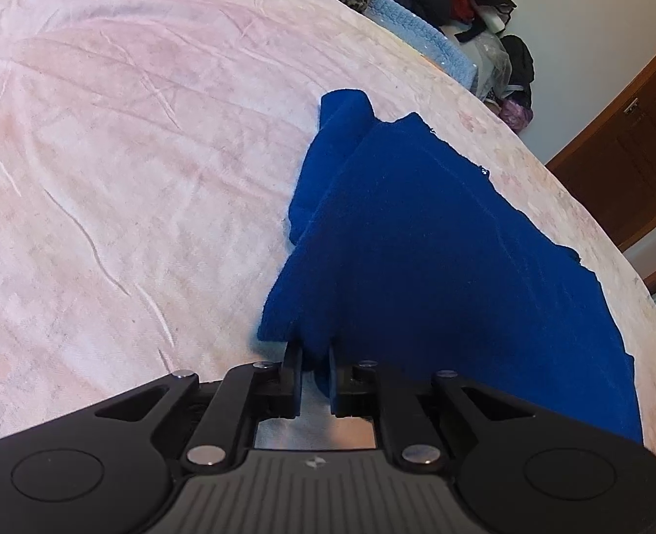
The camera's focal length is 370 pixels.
Tell me the distance from the viewpoint to point (94, 382). Round it. Reply in plain English. Maybe 12 centimeters.
How much more distant from the viewpoint is point (544, 121) than point (49, 296)? Round it. Reply in plain English. My estimate is 181 centimeters.
Compare the depth of point (487, 0) and point (259, 48); which is closer to the camera? Reply in plain English. Closer: point (259, 48)
quick q: point (283, 49) farther from cam than point (156, 421)? yes
Report the point-to-point distance between point (94, 382) and point (487, 0). Round it. Reply in plain English. That's roughly 198 centimeters.
How far is point (156, 421) located from point (49, 296)? Round it. Reply in plain English. ~11 centimeters
How far is point (259, 48) located from point (544, 121)? Round it. Reply in plain English. About 232 centimeters.
